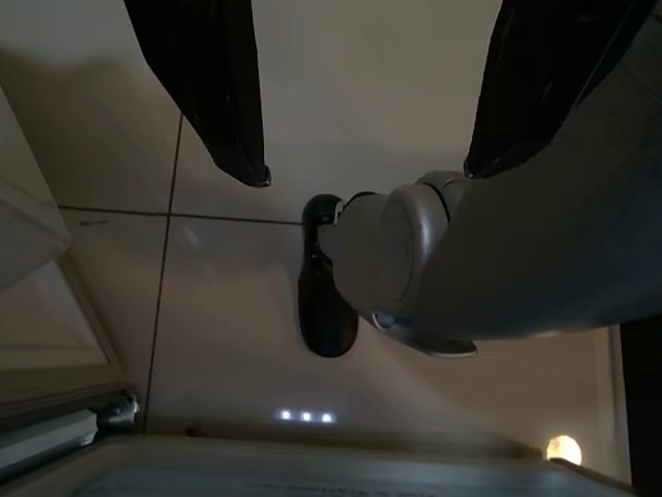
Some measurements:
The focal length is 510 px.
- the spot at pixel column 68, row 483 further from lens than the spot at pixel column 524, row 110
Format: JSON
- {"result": true}
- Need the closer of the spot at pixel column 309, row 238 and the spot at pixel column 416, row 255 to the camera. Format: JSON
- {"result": "spot at pixel column 416, row 255"}
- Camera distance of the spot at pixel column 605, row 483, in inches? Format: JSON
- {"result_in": 17}
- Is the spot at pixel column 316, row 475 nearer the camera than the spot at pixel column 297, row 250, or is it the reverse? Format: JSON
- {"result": "spot at pixel column 316, row 475"}
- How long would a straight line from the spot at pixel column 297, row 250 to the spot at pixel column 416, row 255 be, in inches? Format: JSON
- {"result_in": 14}
